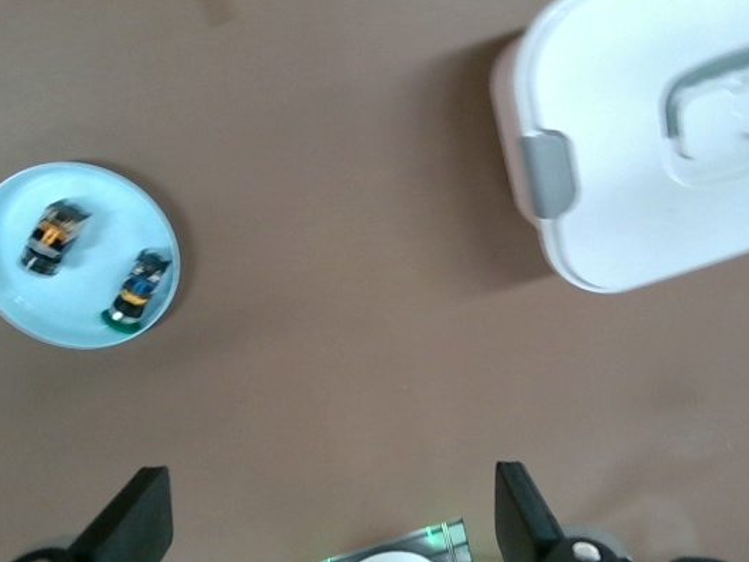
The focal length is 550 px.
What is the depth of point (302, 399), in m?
0.62
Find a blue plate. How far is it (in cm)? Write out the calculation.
Position in the image: (57, 309)
Opposite edges: (74, 163), (74, 347)
Apparent span = 347 - 163 = 184 px
Physical span: about 18.4 cm
Depth = focal length * physical span / apparent span = 550 * 18.4 / 184 = 55.0 cm
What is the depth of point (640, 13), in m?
0.38
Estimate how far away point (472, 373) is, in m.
0.64
